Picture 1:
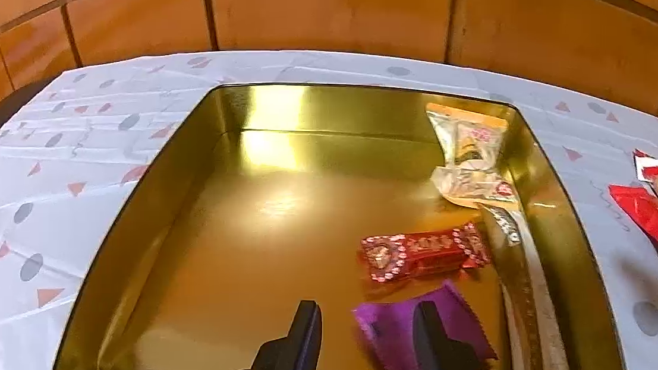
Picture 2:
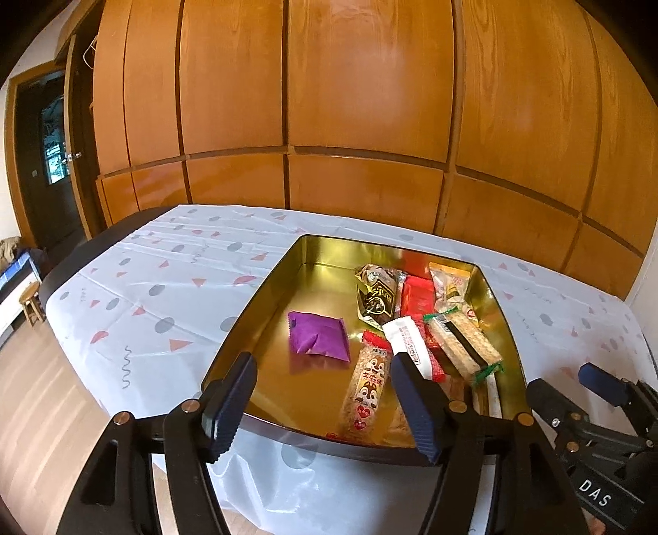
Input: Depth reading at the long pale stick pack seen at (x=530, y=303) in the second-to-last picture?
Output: The distance from the camera to the long pale stick pack seen at (x=530, y=303) in the second-to-last picture is 19.7 centimeters.
